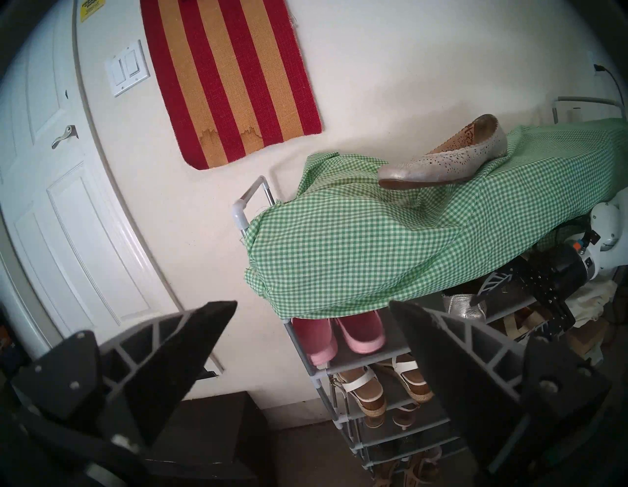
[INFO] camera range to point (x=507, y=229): 28.0 cm.
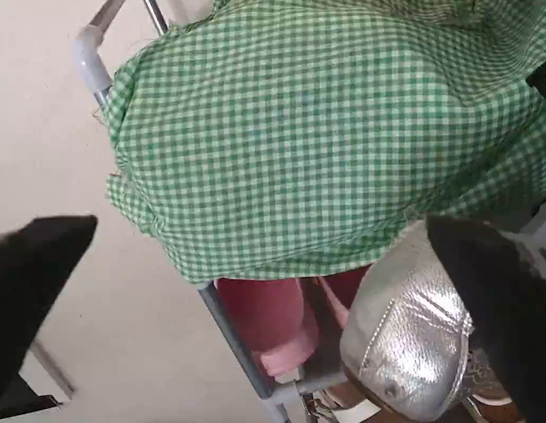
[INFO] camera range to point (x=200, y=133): 29.0 cm.
